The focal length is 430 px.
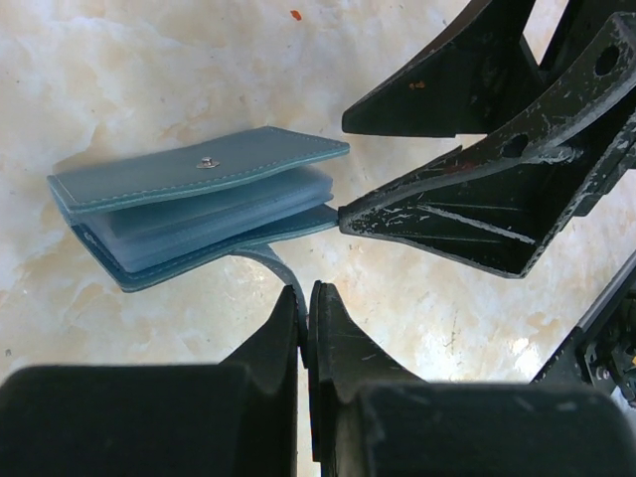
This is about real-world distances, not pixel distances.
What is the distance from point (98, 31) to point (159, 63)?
0.092 ft

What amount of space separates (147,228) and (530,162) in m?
0.13

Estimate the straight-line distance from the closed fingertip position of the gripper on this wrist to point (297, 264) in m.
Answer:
0.10

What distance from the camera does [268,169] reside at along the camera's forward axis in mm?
154

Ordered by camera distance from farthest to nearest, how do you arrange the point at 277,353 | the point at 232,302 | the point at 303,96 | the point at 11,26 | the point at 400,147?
1. the point at 400,147
2. the point at 303,96
3. the point at 232,302
4. the point at 11,26
5. the point at 277,353

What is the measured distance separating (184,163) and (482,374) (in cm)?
28.5

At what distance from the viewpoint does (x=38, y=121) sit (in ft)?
0.58

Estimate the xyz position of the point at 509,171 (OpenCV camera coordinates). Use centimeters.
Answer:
(7.0, -2.5, 15.8)

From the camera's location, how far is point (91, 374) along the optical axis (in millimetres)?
34

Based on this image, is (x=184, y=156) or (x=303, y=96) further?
(x=303, y=96)

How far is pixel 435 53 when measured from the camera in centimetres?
19.8

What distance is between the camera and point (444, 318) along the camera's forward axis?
1.037 feet

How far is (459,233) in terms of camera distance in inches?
7.28

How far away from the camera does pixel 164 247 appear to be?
141mm

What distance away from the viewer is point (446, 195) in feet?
0.56

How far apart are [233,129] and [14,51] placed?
0.10 meters

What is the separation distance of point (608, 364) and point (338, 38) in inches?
16.02

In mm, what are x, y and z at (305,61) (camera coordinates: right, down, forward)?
(-7, -104, 252)

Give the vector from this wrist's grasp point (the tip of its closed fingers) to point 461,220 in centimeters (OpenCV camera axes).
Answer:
(6.0, -2.7, 2.6)

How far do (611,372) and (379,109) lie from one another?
1.270 feet

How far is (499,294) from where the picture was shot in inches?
13.90

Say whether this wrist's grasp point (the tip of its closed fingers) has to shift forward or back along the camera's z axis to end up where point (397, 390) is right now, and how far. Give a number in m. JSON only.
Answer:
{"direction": "back", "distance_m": 0.116}

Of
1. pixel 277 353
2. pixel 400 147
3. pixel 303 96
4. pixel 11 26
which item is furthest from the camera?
pixel 400 147

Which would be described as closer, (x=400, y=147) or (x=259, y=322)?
(x=259, y=322)

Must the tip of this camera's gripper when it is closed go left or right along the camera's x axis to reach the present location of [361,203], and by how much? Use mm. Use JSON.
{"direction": "right", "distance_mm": 20}

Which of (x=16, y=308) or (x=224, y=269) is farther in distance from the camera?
(x=224, y=269)

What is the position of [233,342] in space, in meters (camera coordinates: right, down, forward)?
(-0.045, 0.055, 0.226)
